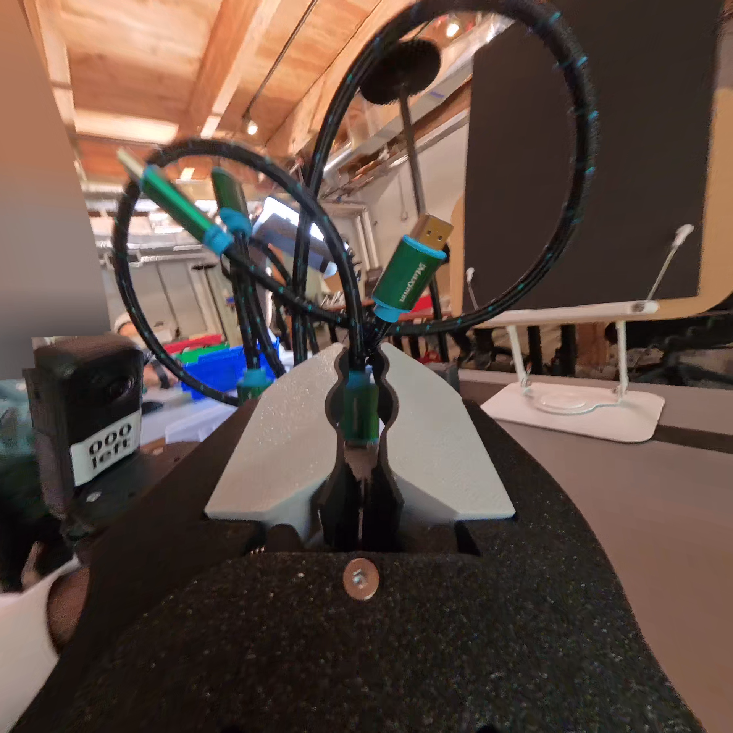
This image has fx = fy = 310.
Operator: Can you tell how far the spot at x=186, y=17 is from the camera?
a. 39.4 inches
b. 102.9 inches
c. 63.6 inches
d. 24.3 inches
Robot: b.
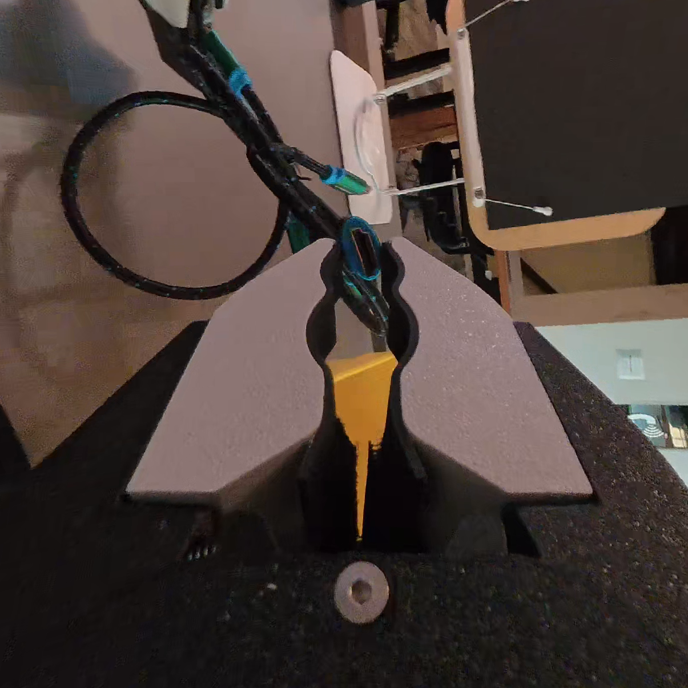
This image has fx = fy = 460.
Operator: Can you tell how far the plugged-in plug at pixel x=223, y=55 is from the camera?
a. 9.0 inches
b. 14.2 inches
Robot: a.
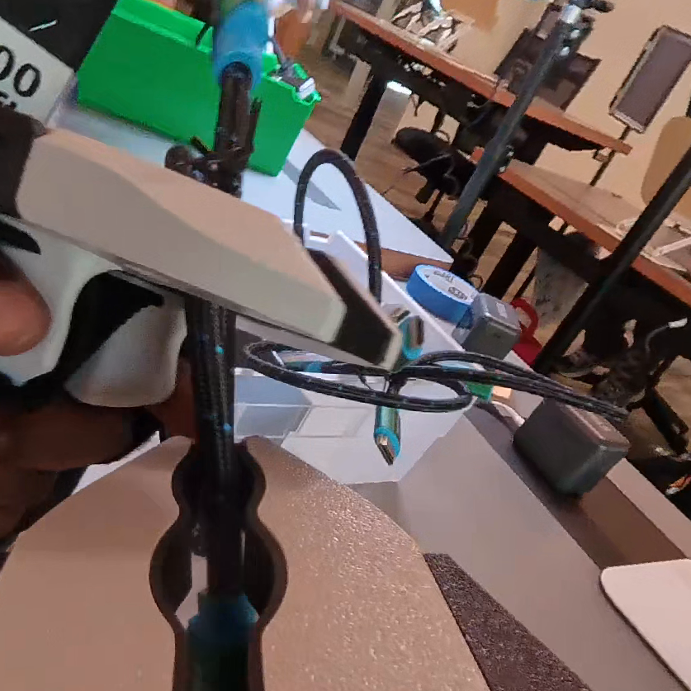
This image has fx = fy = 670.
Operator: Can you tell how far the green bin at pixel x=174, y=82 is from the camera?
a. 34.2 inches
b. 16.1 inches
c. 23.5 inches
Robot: a.
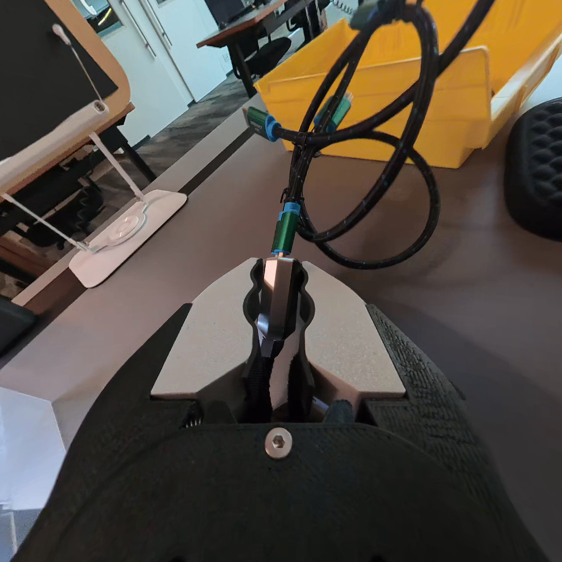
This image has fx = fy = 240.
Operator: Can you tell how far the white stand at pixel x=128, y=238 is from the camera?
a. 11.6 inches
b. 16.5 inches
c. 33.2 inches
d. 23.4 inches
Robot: b.
